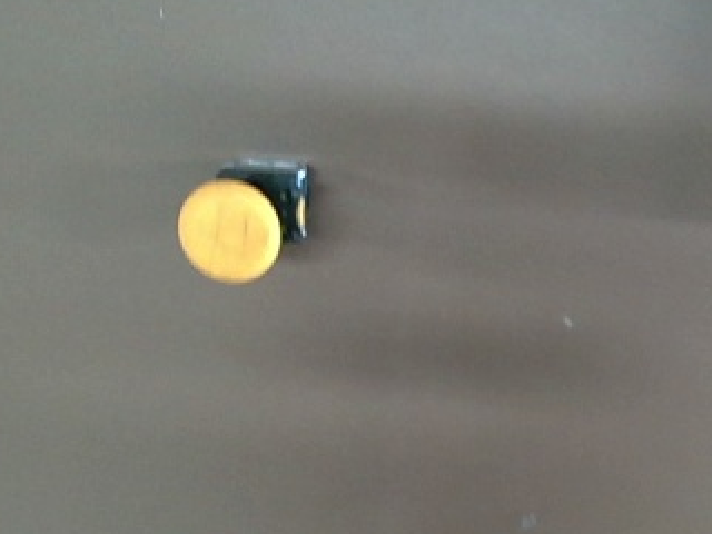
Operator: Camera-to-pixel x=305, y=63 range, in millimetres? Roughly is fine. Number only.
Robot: 394
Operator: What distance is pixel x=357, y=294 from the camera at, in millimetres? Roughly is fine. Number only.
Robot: 420
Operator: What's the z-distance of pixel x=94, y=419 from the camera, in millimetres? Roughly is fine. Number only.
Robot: 458
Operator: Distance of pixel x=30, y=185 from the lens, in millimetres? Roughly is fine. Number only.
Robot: 427
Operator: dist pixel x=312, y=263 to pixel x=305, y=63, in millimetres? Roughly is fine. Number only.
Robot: 92
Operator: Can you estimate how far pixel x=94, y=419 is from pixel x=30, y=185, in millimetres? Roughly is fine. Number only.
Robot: 121
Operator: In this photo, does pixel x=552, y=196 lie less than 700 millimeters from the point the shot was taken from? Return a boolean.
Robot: true
